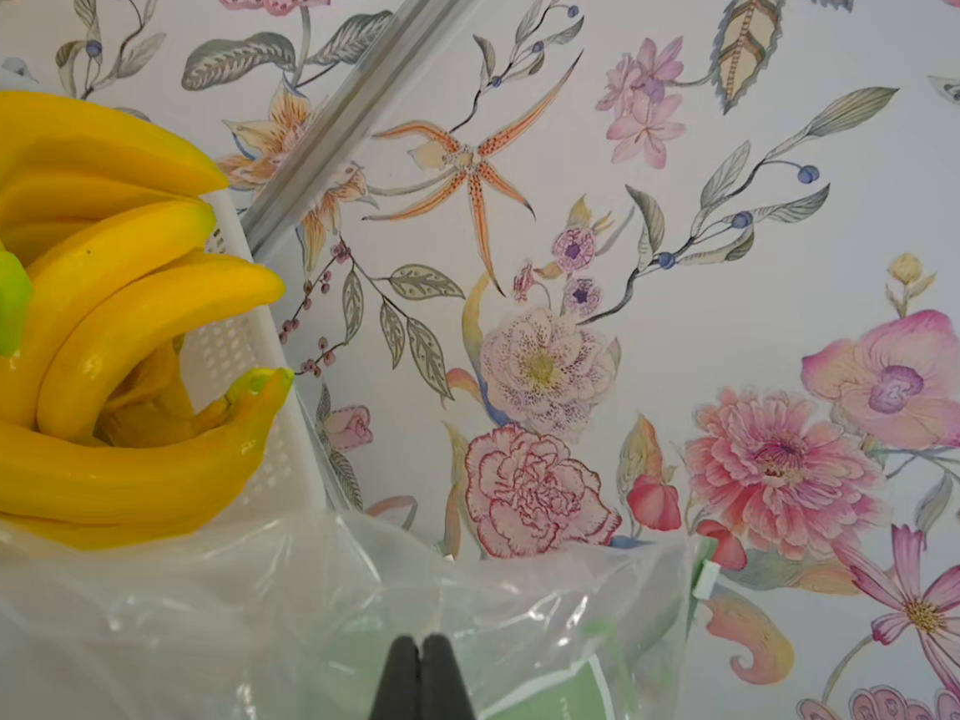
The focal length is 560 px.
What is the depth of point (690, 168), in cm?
43.1
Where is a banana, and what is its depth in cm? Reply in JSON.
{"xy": [209, 287], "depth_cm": 35.3}
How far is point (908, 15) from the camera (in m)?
0.360
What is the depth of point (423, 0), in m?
0.523
